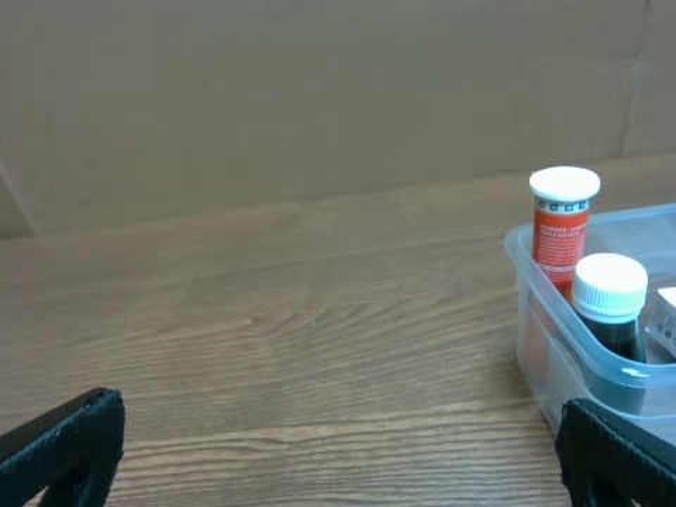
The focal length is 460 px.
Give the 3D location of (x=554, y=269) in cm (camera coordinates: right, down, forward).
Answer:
(12.1, 0.9, 25.5)

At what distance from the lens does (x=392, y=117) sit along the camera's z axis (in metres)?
0.57

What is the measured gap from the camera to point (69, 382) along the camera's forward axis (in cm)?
36.5

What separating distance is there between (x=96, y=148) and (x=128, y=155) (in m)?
0.04

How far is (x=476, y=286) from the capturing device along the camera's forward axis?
40.2 centimetres

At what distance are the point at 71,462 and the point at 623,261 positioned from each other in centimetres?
22.5

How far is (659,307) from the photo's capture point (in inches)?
11.49

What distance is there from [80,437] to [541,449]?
0.26m

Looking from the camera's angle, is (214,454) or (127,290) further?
(127,290)

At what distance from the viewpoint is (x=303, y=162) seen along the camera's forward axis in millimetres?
593

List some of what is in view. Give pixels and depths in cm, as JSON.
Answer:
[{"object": "brown cardboard wall", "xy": [309, 97], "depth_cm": 55.3}, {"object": "dark bottle", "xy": [610, 299], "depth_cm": 20.1}, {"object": "red bottle", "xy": [564, 224], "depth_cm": 24.0}, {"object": "container", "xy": [549, 317], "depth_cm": 22.9}]

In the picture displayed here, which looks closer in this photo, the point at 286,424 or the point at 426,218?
the point at 286,424

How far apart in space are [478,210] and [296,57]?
10.81 inches

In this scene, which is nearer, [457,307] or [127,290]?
[457,307]

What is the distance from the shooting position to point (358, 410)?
30.2cm

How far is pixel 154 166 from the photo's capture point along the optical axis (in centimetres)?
59.2

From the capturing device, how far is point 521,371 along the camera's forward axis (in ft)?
1.02

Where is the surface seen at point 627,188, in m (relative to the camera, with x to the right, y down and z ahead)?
(0.335, -0.076, 0.525)
